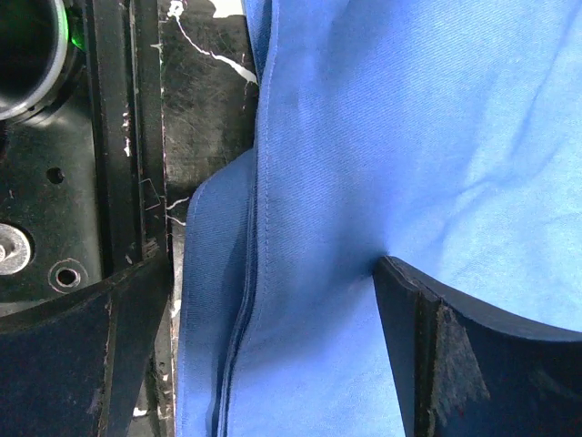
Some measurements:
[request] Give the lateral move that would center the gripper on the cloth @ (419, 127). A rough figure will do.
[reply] 6 cm right.
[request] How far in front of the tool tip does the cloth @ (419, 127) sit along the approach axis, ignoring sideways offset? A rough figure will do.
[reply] Roughly 3 cm.
